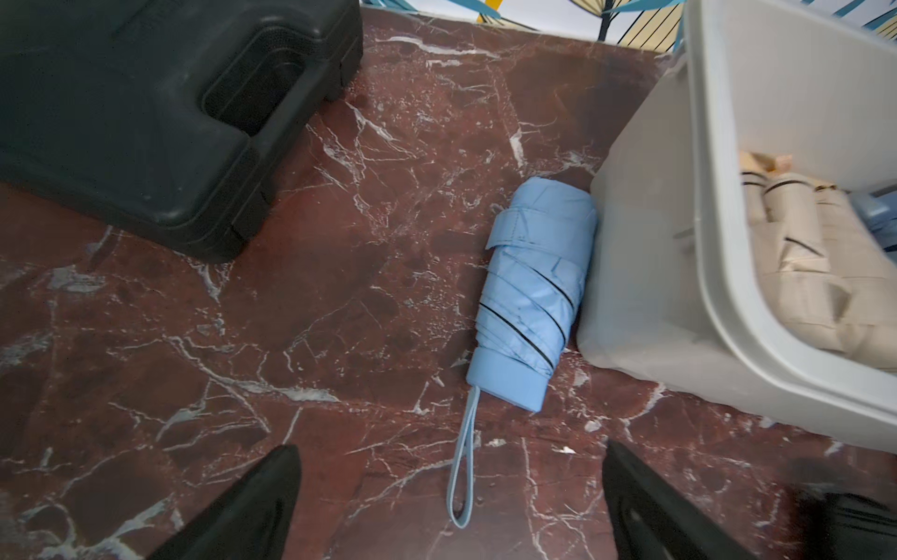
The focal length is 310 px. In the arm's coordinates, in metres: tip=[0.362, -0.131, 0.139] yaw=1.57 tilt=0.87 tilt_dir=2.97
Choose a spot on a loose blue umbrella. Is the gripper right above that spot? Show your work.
Loose blue umbrella: pixel (531, 291)
Going straight down, the gripper lands at: (410, 433)
Offset right in the picture: about 0.076 m
Offset up in the picture: about 0.084 m
Picture right, in the arm's axes = (cos(yaw), sin(yaw)) = (cos(1.57), sin(1.57)) = (0.001, 1.000)
Picture up, in the arm's axes = (-sin(yaw), cos(yaw)) = (-1.000, 0.001)
Move = offset right * picture right + offset up * picture up = 0.076 * (0.001, 1.000) + 0.084 * (-1.000, 0.001) = (-0.084, 0.076) m
New position = tip + move = (0.362, -0.131) + (-0.084, 0.076) = (0.278, -0.055) m
Distance to move = sqrt((-0.084)^2 + 0.076^2) = 0.113 m
Lined up (within 0.02 m)? 0.113 >= 0.02, so no
